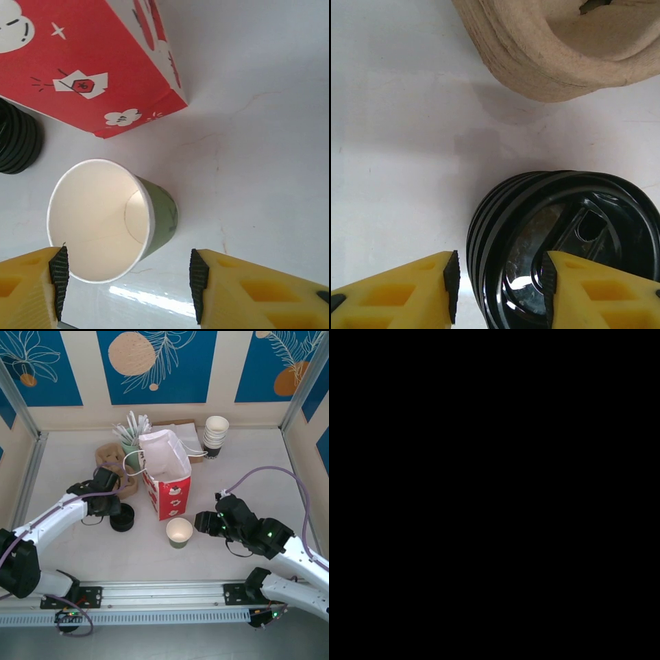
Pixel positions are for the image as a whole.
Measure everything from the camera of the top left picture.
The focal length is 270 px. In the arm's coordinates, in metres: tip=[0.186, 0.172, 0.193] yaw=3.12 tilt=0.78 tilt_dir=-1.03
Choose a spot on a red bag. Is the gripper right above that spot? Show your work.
Red bag: at (45, 62)
Going straight down, the gripper lands at: (219, 230)
Offset right in the picture ≈ -0.071 m
Offset up in the picture ≈ 0.106 m
Picture right, in the arm's axes = (cos(yaw), sin(yaw)) = (cos(3.12), sin(3.12)) = (-1.000, 0.022)
Picture up, in the arm's axes = (-sin(yaw), cos(yaw)) = (-0.022, -1.000)
Move = offset right * picture right + offset up * picture up = -0.071 * (-1.000, 0.022) + 0.106 * (-0.022, -1.000) = (0.069, -0.108) m
Goal = tip + move = (0.186, 0.172) + (0.069, -0.108) = (0.255, 0.064) m
Distance to move = sqrt(0.069^2 + (-0.108)^2) = 0.128 m
Lined up (within 0.02 m)? 0.128 >= 0.02, so no
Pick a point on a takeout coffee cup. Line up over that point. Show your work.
Takeout coffee cup: at (106, 229)
Going straight down, the gripper lands at: (219, 230)
Offset right in the picture ≈ -0.101 m
Offset up in the picture ≈ -0.001 m
Picture right, in the arm's axes = (cos(yaw), sin(yaw)) = (cos(3.12), sin(3.12)) = (-1.000, 0.022)
Picture up, in the arm's axes = (-sin(yaw), cos(yaw)) = (-0.022, -1.000)
Move = offset right * picture right + offset up * picture up = -0.101 * (-1.000, 0.022) + (-0.001) * (-0.022, -1.000) = (0.101, -0.001) m
Goal = tip + move = (0.186, 0.172) + (0.101, -0.001) = (0.287, 0.171) m
Distance to move = sqrt(0.101^2 + (-0.001)^2) = 0.101 m
Lined up before the move (within 0.02 m)? 0.101 >= 0.02, so no
